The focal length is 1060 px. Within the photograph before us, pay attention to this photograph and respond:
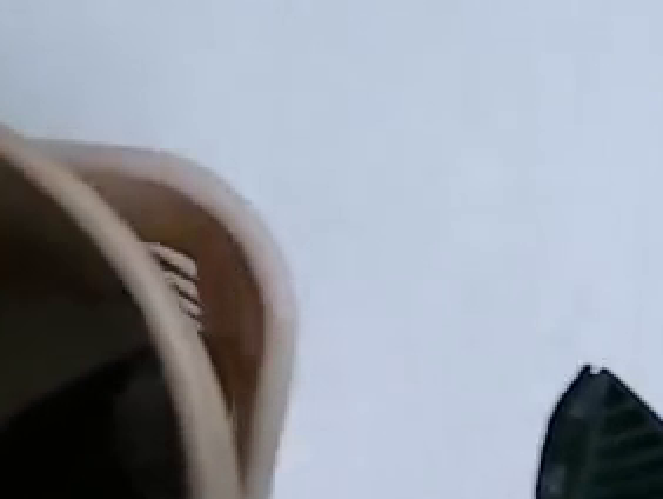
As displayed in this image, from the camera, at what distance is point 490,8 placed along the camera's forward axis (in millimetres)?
261

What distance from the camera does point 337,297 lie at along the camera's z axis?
251 mm

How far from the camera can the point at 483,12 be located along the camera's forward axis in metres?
0.260

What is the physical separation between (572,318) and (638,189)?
35mm

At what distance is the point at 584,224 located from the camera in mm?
260

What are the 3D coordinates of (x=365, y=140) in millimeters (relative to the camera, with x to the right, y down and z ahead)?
(8, -26, 255)

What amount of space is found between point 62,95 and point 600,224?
0.132 metres

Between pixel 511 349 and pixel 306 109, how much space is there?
7.4 cm

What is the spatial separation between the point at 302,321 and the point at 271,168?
3.7 centimetres

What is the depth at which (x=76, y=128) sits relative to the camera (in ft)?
0.806

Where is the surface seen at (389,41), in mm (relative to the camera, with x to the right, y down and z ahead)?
(14, -50, 257)

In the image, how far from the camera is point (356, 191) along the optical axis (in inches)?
9.98

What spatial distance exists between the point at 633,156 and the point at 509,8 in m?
0.046

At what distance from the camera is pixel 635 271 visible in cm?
26.1

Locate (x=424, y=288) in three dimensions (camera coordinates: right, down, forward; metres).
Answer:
(0.022, 0.009, 0.254)

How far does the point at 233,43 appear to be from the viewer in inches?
9.92

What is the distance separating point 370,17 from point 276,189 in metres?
0.048

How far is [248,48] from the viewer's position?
0.828 ft
